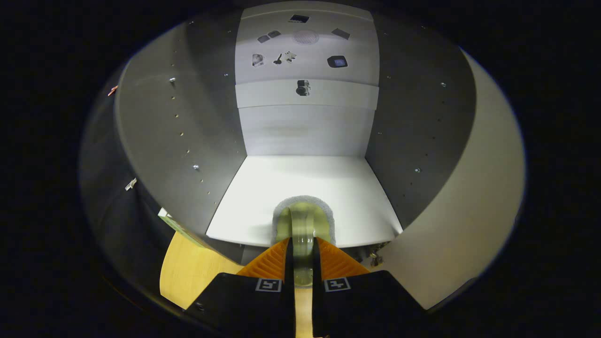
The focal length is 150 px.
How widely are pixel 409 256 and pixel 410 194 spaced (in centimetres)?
11.9

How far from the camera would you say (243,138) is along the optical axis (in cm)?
38.4

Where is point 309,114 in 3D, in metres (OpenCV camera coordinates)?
(0.012, -0.165, 0.341)

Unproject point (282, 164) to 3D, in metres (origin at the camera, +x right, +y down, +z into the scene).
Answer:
(-0.054, -0.032, 0.380)

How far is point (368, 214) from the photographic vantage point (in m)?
0.244

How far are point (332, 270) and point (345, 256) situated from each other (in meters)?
0.022

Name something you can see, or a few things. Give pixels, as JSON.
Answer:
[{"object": "clear glass cup", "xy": [303, 226]}]

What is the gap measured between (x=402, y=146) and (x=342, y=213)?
0.586 ft

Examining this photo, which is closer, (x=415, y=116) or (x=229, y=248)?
(x=415, y=116)

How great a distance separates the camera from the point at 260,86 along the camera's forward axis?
288mm

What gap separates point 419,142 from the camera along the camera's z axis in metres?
0.185

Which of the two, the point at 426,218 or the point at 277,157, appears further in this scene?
the point at 277,157

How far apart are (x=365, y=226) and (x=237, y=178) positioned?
11.37 inches

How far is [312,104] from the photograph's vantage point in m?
0.324

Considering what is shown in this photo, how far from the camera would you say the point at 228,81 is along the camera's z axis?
0.249 m

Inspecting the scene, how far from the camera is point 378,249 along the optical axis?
265mm

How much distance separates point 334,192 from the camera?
29.5 centimetres

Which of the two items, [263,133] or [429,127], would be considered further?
[263,133]
